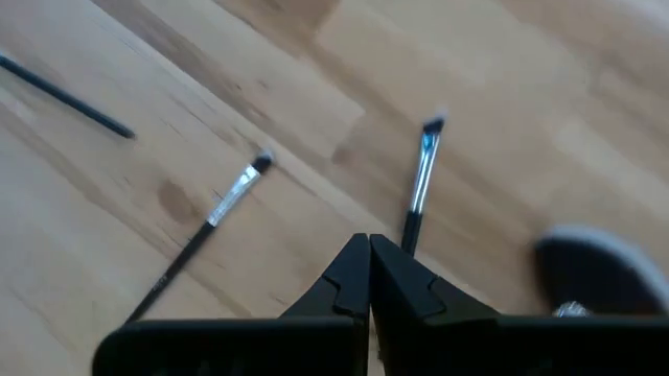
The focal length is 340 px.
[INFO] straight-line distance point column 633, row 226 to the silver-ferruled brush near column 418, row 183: 11.0 cm
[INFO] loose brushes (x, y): column 414, row 227
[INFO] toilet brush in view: no
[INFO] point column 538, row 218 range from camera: 17.7 cm
